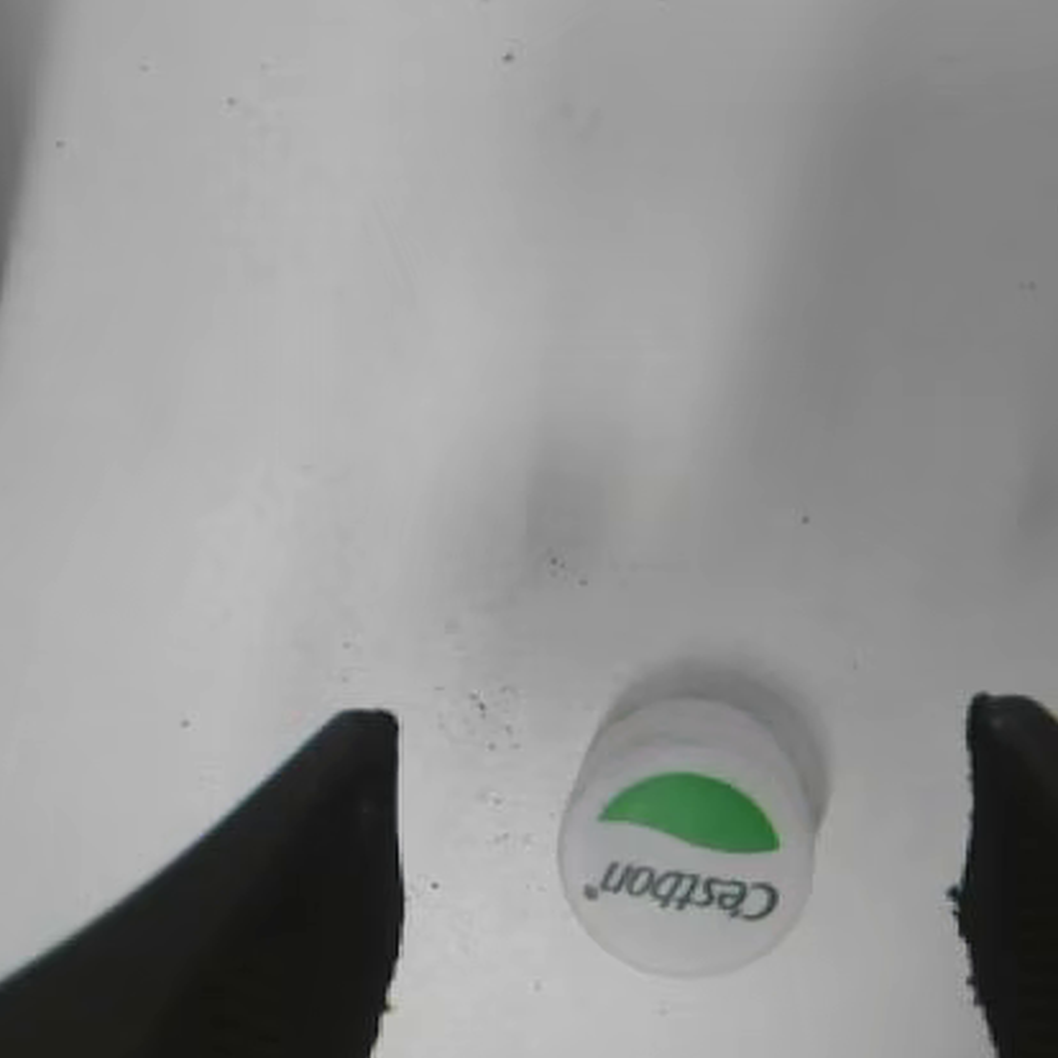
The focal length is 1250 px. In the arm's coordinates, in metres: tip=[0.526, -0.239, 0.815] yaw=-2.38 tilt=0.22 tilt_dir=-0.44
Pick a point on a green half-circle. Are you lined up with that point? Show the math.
Green half-circle: at (709, 816)
Spot straight below the gripper: (701, 686)
Error right in the image ≈ 0.002 m
Error up in the image ≈ -0.013 m
Image right, in the arm's axes = (cos(yaw), sin(yaw)) = (cos(-2.38), sin(-2.38)) = (-0.724, -0.690)
Image up, in the arm's axes = (-sin(yaw), cos(yaw)) = (0.690, -0.724)
Move = error right · image right + error up · image up = 0.002 · (-0.724, -0.690) + (-0.013) · (0.690, -0.724) = (-0.010, 0.008) m
Target = tip + move = (0.526, -0.239) + (-0.010, 0.008) = (0.516, -0.231) m
Length of the move = √((-0.010)² + 0.008²) = 0.013 m
Lined up (within 0.02 m)? 0.013 < 0.02, so yes
